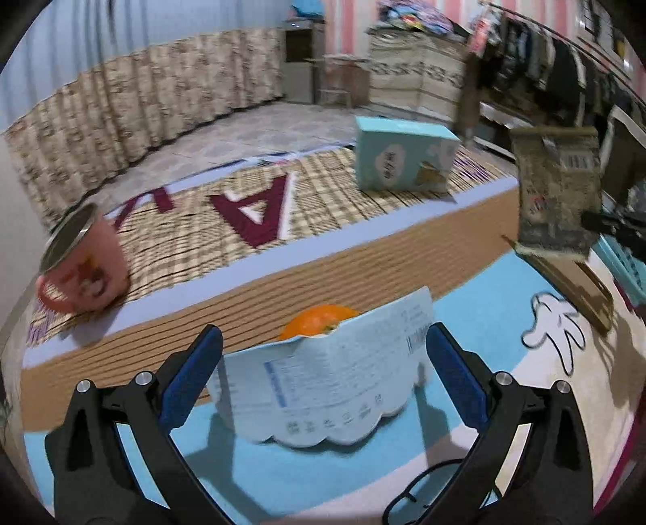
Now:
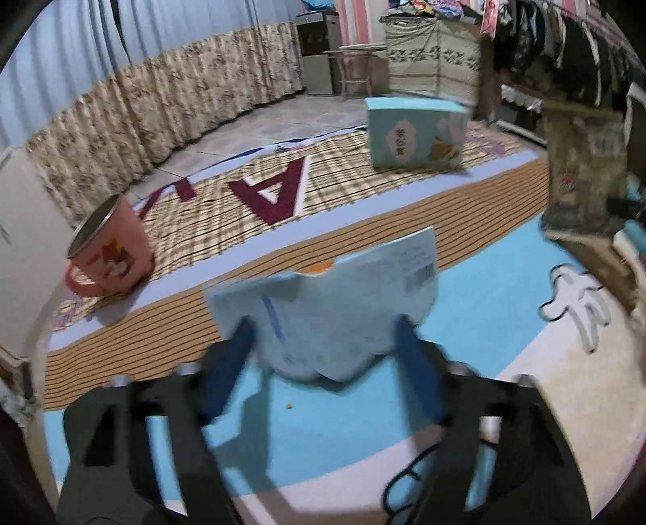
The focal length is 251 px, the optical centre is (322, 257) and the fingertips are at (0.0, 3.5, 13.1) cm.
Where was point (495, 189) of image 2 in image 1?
[480, 216]
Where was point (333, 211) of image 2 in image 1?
[320, 236]
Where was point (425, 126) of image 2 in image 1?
[416, 151]
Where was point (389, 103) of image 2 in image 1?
[382, 126]
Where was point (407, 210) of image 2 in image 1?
[396, 237]
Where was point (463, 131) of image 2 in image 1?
[452, 158]
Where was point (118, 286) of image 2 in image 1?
[93, 305]
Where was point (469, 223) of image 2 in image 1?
[456, 252]
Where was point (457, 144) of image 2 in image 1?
[444, 171]
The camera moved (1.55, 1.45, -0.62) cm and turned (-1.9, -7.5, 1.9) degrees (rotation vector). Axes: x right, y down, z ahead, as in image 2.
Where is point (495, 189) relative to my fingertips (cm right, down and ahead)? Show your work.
Match in image 1: (480, 216)
Lens distortion: too large to triangulate
Depth ≈ 21.2 cm
Right of the camera ≈ 18.3 cm
Down from the camera ≈ -7.2 cm
From the fingertips = (right, down, depth) - fingertips = (18.3, -7.2, 21.2) - (0.0, 3.5, 13.1) = (18.3, -10.7, 8.1) cm
Between the fingers? no
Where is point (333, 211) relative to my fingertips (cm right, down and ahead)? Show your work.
Match in image 1: (320, 236)
Lens distortion: small
With the camera's turn undone = (320, 236) rotated by (1.9, 7.5, -1.9) degrees = (352, 227)
Shift in x = 352 - 333 = 19 px
Pixels from centre = 352 - 322 = 30 px
Depth = (focal length * move right - pixels from centre * move ahead) / shift = (251 * 1.55 - 30 * (-0.62)) / 19 = (389.05 - (-18.6)) / 19 = 407.65 / 19 = 21.5 cm
Right of the camera = (x - centre x) * depth / focal length = (333 - 322) * 21.5 / 251 = 0.9 cm
Down from the camera = (y - centre y) * depth / focal length = (211 - 257) * 21.5 / 251 = -3.9 cm
From the fingertips = (right, down, depth) - fingertips = (0.9, -3.9, 21.5) - (0.0, 3.5, 13.1) = (0.9, -7.4, 8.4) cm
Between the fingers? no
